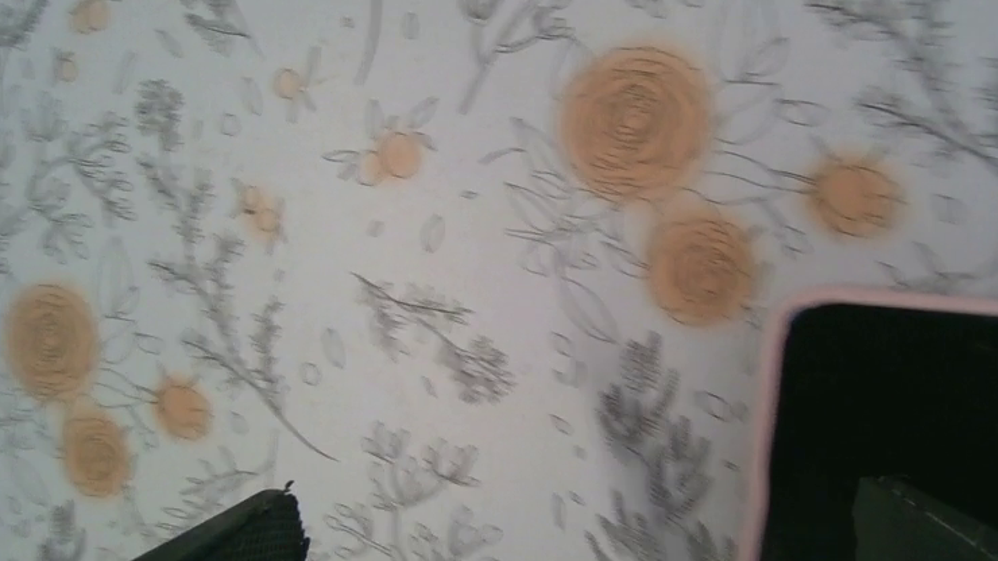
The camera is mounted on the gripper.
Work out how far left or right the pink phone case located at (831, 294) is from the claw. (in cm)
Right 6 cm.
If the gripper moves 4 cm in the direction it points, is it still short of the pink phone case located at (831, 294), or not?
Yep.
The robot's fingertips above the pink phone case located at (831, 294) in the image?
Nope.
